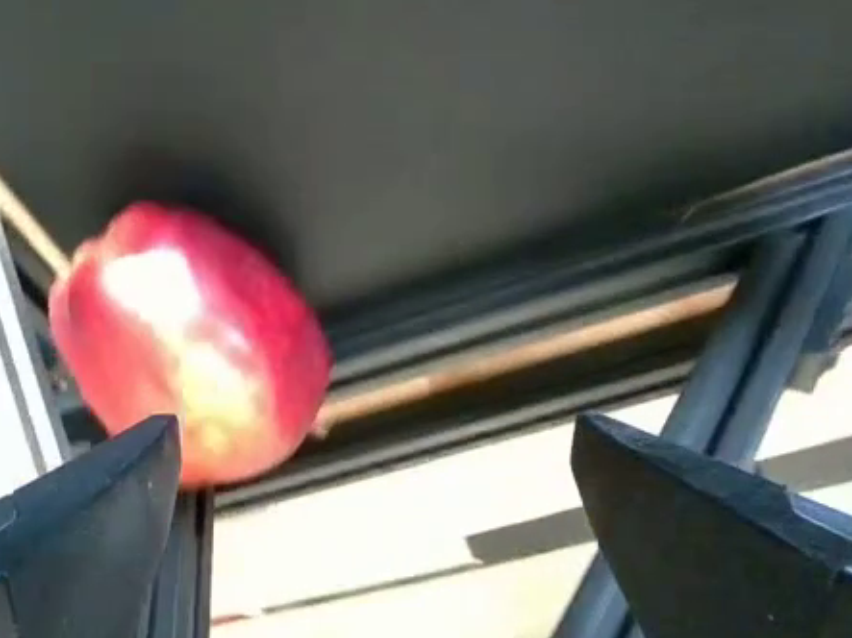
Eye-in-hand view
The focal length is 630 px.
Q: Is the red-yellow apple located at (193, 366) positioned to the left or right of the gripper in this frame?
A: Left.
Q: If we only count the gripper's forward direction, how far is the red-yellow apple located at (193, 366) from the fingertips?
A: 35 millimeters.
